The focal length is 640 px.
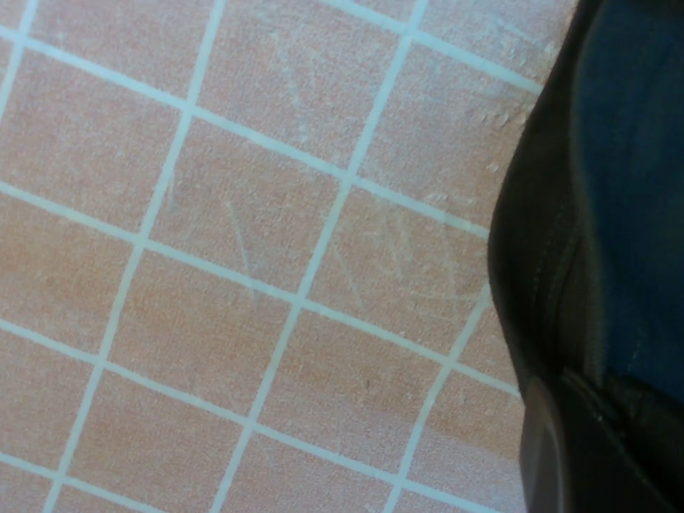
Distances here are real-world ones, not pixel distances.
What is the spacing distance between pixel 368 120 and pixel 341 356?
2.70 inches

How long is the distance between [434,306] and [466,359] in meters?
0.02

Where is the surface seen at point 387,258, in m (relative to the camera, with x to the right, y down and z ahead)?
(0.013, 0.001, 0.184)

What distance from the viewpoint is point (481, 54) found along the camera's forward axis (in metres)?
0.17

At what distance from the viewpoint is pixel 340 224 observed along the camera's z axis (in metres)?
0.18

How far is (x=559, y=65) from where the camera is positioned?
0.17 m

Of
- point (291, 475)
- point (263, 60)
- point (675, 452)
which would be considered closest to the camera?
point (675, 452)

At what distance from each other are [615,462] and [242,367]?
0.12m

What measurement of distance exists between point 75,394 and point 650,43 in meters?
0.19

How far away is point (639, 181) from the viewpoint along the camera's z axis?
177 millimetres

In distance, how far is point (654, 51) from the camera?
0.17 metres

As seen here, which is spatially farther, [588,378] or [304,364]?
[304,364]

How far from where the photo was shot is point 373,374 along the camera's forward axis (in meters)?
0.19

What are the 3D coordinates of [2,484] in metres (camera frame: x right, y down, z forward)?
(-0.105, 0.070, 0.198)

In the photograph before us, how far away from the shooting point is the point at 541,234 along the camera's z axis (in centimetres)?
18.0

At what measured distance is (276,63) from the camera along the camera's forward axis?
0.17m

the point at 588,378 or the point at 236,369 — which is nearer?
the point at 588,378

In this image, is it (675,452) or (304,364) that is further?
(304,364)

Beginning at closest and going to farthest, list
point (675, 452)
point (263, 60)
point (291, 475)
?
point (675, 452) < point (263, 60) < point (291, 475)

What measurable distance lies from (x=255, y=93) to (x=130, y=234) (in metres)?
0.05

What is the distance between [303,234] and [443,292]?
0.04 m

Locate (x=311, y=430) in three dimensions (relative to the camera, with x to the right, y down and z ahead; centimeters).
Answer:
(-0.9, 5.3, 19.3)

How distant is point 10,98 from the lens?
178 millimetres
